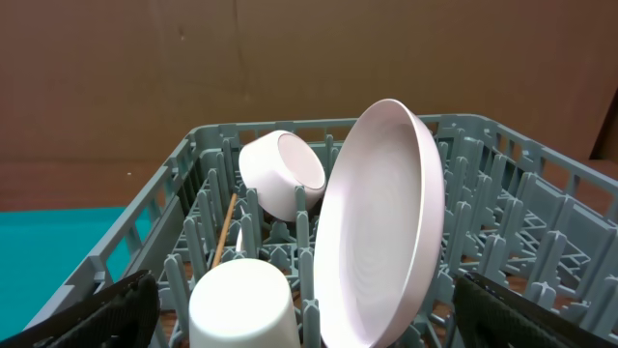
From where this photo was taken, how far away is the spot at pixel column 261, row 146? Tell me briefly.
Maybe 374mm.

Camera distance of the spot at pixel column 96, row 318? Answer in a sentence.
The spot at pixel column 96, row 318 sits about 67mm away.

If you measured straight from the spot at pixel column 51, row 82 to the spot at pixel column 40, row 213 with a ruler, what would you get? Tell me briefly.
Close to 281mm.

what's the real distance the spot at pixel column 407, row 148 to the spot at pixel column 96, row 318
Answer in a sentence.
I'd say 212mm.

